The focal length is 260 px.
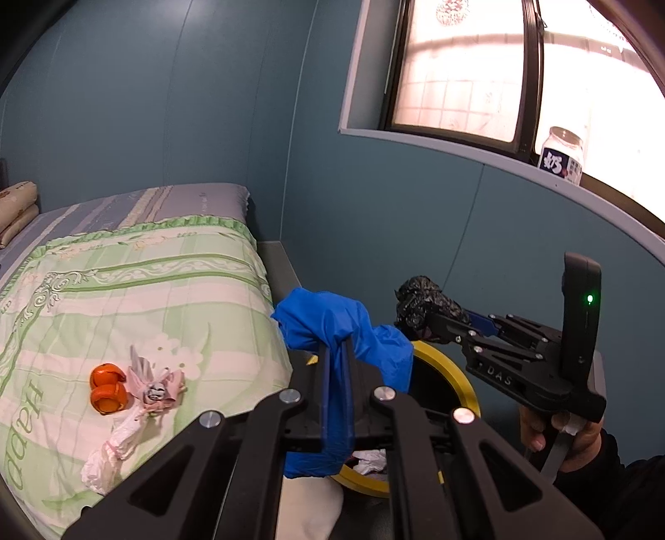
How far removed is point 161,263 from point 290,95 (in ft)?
4.729

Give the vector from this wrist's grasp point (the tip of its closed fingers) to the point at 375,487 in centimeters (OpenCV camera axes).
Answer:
(4.6, 18.6, 7.5)

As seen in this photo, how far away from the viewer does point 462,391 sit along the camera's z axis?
1.105 feet

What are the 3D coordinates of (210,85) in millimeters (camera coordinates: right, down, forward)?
(-769, -1239, 1108)

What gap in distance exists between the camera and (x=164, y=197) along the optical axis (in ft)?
3.692

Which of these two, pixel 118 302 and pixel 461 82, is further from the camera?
pixel 461 82

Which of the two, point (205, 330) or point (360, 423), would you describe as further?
point (205, 330)

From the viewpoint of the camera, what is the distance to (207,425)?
0.202 ft

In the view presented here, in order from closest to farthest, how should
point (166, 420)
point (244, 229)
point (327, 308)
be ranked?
point (327, 308)
point (166, 420)
point (244, 229)

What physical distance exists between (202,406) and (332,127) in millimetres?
1062

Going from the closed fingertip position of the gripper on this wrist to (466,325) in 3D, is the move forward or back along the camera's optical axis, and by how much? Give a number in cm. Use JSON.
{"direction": "forward", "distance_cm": 7.1}

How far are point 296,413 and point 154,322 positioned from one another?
0.451m

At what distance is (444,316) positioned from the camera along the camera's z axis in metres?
0.218

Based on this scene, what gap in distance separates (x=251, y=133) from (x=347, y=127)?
0.884 meters

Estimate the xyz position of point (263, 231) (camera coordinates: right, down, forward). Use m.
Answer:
(-0.519, -0.379, 1.837)

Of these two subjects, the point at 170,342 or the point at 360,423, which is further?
the point at 170,342

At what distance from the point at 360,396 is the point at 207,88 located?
5.948 feet

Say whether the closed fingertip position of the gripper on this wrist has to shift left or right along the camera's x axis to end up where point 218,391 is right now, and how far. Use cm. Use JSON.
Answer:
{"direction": "left", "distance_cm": 15.6}

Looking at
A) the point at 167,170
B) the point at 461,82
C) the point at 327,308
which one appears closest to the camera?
the point at 327,308

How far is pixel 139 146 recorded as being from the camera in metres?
1.126

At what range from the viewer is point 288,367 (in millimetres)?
436

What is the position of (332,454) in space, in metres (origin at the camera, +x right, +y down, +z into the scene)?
(0.000, 0.088, 0.109)

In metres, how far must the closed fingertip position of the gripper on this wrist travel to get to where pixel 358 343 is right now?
0.014

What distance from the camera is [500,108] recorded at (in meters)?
0.434

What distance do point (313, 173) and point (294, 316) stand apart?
1177 millimetres

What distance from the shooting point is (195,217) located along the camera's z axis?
0.856 meters

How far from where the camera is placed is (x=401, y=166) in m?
0.582
